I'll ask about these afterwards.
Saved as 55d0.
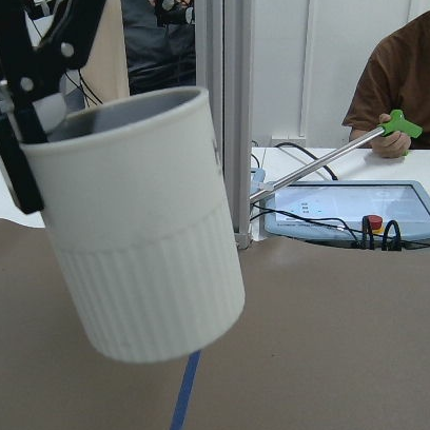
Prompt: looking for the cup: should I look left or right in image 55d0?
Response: left

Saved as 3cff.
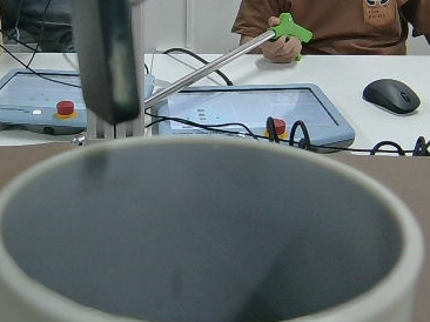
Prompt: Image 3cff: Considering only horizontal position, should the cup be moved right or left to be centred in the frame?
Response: right

